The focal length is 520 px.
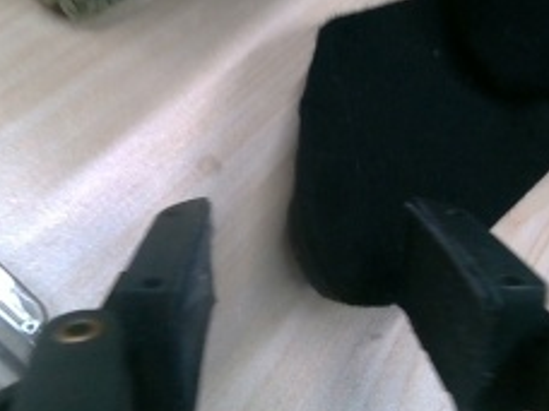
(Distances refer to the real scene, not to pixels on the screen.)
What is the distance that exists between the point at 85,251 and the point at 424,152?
0.320ft

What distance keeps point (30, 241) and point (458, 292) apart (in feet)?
0.275

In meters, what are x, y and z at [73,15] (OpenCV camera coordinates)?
(-0.049, -0.047, 0.126)

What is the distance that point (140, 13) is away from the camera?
0.141 meters

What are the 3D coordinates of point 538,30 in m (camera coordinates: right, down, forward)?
(0.086, -0.058, 0.173)

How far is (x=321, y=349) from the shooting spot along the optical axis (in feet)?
0.410

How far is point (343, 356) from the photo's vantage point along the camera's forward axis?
0.416ft

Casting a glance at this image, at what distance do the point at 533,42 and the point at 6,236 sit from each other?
0.552 feet

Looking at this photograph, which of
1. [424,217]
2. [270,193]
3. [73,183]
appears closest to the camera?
[424,217]

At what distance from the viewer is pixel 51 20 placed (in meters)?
0.129

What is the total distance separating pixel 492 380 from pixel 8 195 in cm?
9.8

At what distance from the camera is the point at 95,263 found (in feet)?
0.365

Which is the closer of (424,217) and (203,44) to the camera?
(424,217)

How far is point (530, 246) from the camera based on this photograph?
6.65 inches

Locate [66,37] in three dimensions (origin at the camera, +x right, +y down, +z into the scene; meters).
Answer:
(-0.052, -0.042, 0.129)

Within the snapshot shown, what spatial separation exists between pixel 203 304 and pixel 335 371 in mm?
51

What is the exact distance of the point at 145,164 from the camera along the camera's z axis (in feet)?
0.410

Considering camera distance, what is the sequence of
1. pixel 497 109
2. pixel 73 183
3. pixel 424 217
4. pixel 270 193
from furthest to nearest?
1. pixel 497 109
2. pixel 270 193
3. pixel 73 183
4. pixel 424 217

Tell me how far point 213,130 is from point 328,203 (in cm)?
3.8

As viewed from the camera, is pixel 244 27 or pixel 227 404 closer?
pixel 227 404

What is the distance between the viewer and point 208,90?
0.461 feet

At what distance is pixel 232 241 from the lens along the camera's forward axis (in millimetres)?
127
